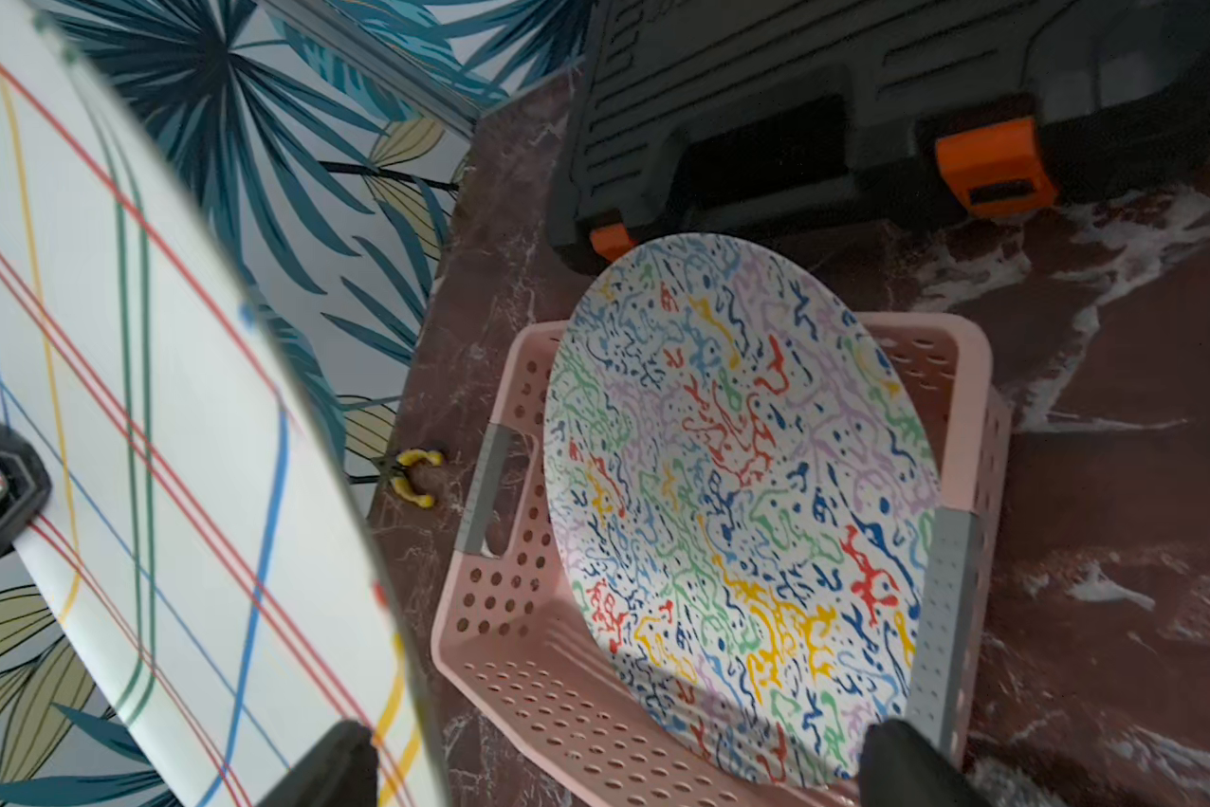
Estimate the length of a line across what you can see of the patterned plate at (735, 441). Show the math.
Real size ≈ 24.6 cm
Edge pixels: (708, 757), (765, 250)
Apparent size = √((765 - 708)² + (757 - 250)²) = 510 px
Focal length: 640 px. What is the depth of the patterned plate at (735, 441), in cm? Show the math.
Distance = focal length · real size / apparent size = 640 · 24.6 / 510 = 30.9 cm
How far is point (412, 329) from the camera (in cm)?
82.5
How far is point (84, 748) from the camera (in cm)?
60.4
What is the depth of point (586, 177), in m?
0.44
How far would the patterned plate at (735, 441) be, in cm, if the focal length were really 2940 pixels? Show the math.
Distance = focal length · real size / apparent size = 2940 · 24.6 / 510 = 141.8 cm
